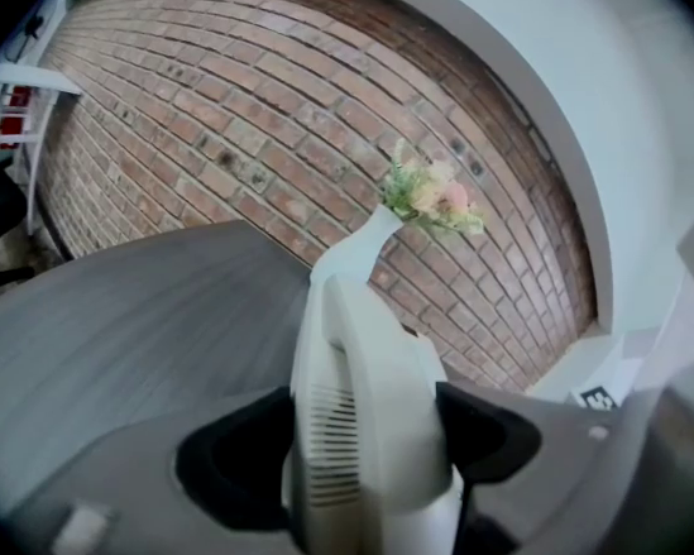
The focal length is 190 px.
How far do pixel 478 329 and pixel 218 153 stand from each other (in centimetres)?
86.7

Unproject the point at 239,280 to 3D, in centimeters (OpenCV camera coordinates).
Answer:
(-14.9, 0.2, 24.8)

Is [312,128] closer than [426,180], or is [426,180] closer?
[426,180]

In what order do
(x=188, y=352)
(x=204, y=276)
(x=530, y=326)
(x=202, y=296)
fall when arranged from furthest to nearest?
(x=530, y=326)
(x=204, y=276)
(x=202, y=296)
(x=188, y=352)

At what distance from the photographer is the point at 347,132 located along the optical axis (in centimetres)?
36.4

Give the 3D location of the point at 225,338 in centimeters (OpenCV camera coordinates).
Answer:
(-11.9, 5.7, 16.4)

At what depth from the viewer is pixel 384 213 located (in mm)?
324

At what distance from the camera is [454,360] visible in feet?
1.827

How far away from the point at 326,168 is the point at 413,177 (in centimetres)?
19.9

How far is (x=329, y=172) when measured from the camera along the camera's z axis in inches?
15.43

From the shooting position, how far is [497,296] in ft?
1.587

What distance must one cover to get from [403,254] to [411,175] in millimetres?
197

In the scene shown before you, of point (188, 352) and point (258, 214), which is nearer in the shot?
point (188, 352)

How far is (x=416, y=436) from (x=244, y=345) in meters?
0.175

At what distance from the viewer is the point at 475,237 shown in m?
0.432

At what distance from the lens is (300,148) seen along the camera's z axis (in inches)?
14.76

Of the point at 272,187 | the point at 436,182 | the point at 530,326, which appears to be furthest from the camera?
the point at 530,326

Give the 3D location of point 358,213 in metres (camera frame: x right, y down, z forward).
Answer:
(0.025, -0.145, 0.419)

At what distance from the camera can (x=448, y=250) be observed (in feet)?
1.455

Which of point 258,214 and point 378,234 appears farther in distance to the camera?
point 258,214

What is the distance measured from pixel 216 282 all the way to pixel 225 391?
0.139m

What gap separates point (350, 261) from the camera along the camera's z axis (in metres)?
0.349

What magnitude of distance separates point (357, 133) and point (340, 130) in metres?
0.035
